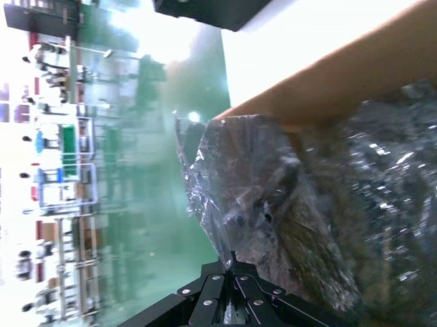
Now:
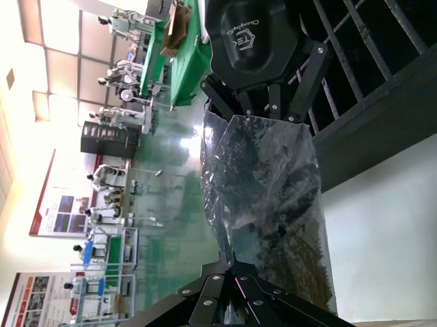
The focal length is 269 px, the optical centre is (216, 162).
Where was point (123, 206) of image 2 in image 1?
[70, 90]
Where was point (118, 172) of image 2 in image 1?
[58, 49]
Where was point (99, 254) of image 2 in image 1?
[52, 145]
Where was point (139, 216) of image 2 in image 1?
[92, 106]
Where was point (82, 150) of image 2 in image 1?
[9, 25]
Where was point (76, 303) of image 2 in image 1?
[36, 191]
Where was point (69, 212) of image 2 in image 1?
[8, 101]
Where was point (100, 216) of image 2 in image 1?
[46, 105]
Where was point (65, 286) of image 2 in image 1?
[21, 176]
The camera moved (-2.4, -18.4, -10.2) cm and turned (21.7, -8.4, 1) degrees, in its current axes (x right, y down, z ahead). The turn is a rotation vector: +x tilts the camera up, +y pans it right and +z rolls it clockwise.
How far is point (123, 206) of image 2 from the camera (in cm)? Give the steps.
Match in image 1: (70, 90)
Lens distortion: small
Without the rotation = (70, 90) rotated by (-21.7, 8.4, -1) degrees = (120, 197)
Parallax in y = 197 - 206 = -9 px, too small to triangulate
Depth by eye: about 475.7 cm
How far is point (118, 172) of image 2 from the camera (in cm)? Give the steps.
Match in image 1: (58, 49)
Lens distortion: small
Without the rotation = (58, 49) rotated by (-21.7, 8.4, -1) degrees = (116, 163)
Parallax in y = 163 - 172 = -9 px, too small to triangulate
Depth by eye: about 486.2 cm
